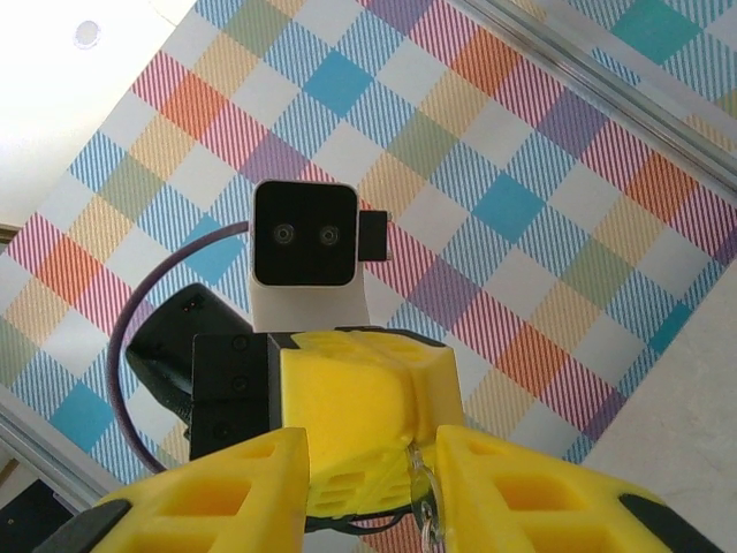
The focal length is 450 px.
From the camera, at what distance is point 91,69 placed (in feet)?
6.181

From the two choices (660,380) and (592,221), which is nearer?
(660,380)

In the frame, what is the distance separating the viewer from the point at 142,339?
9.00 inches

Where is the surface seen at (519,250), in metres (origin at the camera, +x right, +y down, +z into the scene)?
(0.252, -0.044, 0.727)

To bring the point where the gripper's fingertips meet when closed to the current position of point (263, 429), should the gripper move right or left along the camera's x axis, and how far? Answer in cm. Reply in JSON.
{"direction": "left", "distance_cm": 3.8}

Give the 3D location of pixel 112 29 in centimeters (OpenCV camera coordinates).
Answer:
(-105.9, -104.9, 189.1)

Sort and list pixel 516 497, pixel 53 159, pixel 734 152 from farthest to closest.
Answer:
pixel 53 159 > pixel 734 152 > pixel 516 497

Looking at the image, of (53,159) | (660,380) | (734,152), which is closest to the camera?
(660,380)

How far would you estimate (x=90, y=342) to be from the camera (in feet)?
2.455

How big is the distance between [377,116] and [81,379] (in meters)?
0.657

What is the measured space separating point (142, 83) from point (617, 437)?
91.6cm

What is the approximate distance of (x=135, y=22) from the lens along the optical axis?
1.887 m

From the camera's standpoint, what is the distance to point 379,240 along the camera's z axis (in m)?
0.194

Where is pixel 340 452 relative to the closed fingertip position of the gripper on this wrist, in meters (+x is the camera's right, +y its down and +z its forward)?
(-0.007, 0.004, 0.009)

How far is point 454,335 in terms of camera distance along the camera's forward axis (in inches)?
28.51

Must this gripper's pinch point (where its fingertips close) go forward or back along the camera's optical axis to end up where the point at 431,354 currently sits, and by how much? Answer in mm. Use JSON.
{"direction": "forward", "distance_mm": 25}

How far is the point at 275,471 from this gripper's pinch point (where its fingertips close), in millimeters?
26

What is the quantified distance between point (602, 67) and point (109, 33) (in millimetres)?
1995

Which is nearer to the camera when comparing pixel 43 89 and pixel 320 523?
pixel 320 523

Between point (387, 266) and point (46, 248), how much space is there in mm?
576

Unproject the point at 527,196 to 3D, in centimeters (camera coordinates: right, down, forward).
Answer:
(26.7, -13.2, 73.1)

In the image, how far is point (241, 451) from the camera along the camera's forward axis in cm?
7.9

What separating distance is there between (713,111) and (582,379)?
435 mm

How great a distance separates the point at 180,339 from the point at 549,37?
74.5 centimetres

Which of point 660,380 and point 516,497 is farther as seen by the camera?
point 660,380

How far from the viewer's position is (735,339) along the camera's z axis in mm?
537

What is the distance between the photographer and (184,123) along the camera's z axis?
2.481 feet
